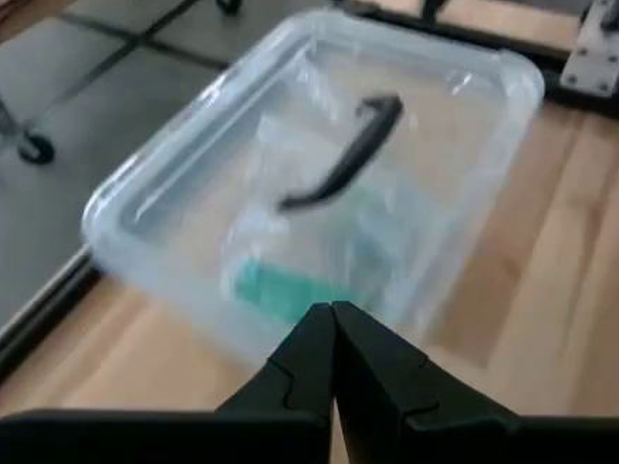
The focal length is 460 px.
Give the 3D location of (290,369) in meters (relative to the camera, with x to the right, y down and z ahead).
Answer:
(-0.003, 0.021, 0.070)

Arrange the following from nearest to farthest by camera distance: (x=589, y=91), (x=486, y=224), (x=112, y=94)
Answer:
(x=486, y=224)
(x=589, y=91)
(x=112, y=94)

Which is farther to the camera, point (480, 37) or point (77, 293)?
point (480, 37)

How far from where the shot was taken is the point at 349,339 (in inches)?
3.27

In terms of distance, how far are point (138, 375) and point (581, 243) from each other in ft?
1.287

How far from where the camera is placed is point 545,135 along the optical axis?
49.4cm

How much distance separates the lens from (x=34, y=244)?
156.7 cm

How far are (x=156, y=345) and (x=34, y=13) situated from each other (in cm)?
169.1

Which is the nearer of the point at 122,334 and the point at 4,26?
the point at 122,334

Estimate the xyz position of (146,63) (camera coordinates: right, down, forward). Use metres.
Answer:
(-0.792, -0.821, 2.204)

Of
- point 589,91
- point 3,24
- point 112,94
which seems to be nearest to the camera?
point 589,91

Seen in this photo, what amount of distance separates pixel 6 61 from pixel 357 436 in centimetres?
286.2

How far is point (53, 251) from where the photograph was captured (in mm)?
1545

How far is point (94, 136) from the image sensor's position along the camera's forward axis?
6.217ft

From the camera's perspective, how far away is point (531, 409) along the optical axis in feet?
1.083

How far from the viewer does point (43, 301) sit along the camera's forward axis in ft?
1.262

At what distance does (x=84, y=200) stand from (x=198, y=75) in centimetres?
81.4

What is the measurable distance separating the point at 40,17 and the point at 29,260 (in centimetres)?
86.2

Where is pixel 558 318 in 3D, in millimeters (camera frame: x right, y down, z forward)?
(197, 69, 371)

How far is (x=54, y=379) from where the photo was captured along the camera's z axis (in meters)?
0.358

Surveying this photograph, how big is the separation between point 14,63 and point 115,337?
251.6cm

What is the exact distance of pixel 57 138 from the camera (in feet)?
6.246

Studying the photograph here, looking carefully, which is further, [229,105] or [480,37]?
[480,37]
